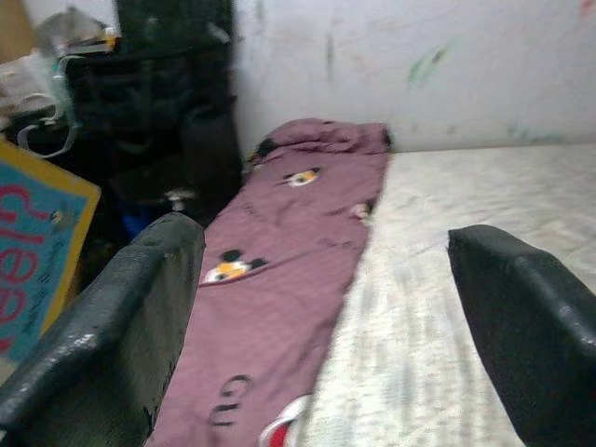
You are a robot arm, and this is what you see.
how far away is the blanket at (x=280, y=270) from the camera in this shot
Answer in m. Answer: 0.802
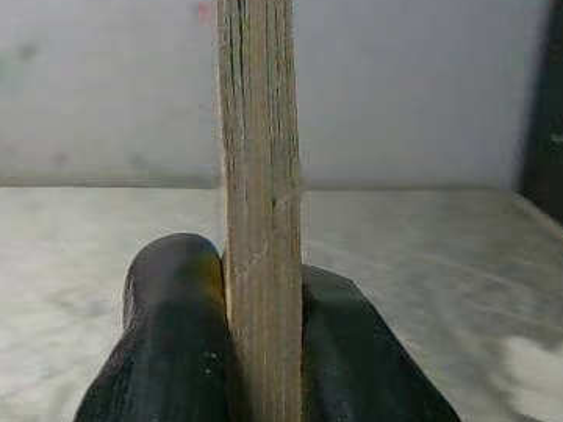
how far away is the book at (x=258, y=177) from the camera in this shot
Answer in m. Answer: 0.073
